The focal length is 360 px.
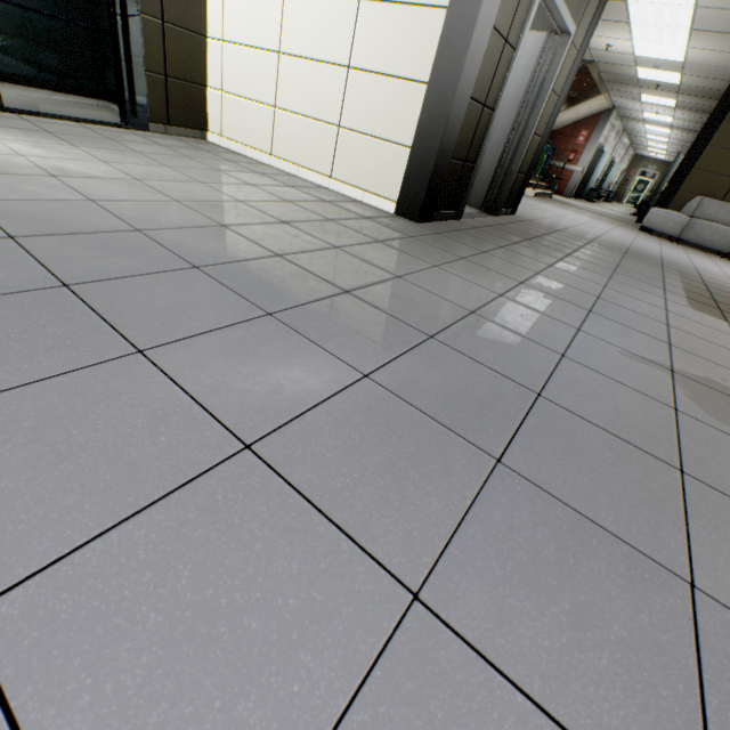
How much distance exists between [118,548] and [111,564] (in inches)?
1.1

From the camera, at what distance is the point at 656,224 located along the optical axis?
9.16 m

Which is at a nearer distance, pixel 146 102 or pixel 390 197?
pixel 390 197

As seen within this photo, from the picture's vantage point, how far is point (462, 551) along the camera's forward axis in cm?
80

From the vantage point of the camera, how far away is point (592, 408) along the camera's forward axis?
145 cm

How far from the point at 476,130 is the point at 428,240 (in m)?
1.55

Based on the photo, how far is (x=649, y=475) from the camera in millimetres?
1181

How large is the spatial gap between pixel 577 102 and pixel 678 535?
1598cm

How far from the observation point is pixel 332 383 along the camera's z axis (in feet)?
3.91

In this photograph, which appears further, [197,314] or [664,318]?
[664,318]

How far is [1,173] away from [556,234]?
6002mm

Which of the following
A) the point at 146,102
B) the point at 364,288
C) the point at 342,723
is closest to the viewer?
the point at 342,723

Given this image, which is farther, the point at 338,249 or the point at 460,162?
the point at 460,162

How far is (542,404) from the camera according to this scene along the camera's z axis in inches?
54.6

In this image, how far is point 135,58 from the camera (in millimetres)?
4055

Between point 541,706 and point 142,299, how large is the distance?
156 cm

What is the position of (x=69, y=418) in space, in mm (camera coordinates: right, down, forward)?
(-691, 124, 853)

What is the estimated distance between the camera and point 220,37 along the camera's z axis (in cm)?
440

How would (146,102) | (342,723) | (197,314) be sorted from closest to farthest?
1. (342,723)
2. (197,314)
3. (146,102)

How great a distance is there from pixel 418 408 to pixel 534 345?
0.97 meters

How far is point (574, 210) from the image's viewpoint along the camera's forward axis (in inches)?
416

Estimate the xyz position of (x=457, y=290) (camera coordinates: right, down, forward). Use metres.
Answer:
(0.58, -0.46, 2.26)

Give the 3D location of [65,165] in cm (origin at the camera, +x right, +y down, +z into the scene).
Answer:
(-206, -137, 252)
